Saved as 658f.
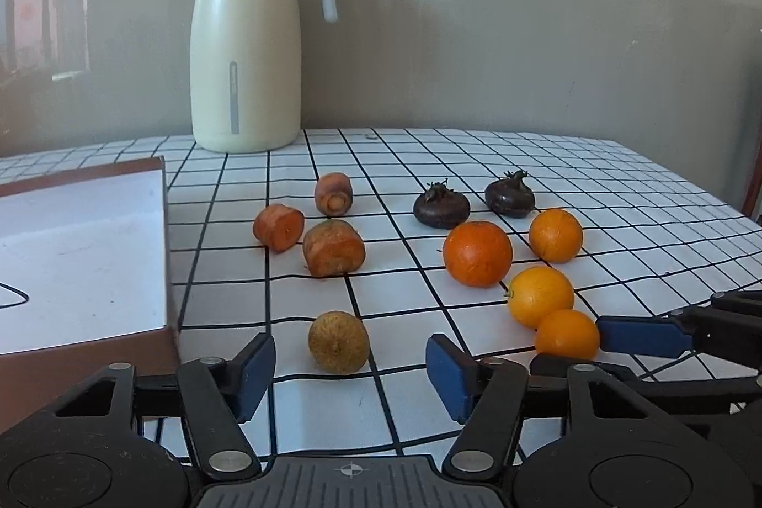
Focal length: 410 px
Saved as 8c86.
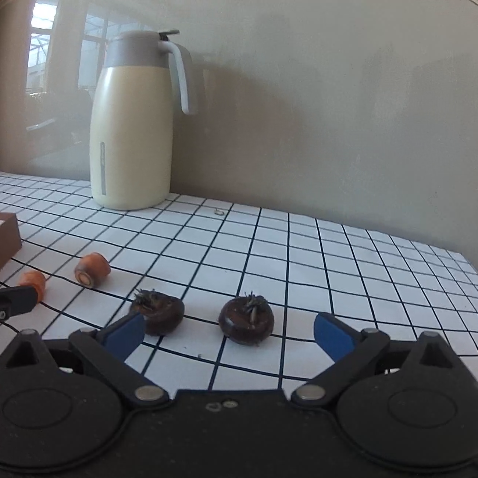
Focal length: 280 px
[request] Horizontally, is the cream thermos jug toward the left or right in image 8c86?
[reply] Left.
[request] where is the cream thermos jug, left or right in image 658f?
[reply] Left.
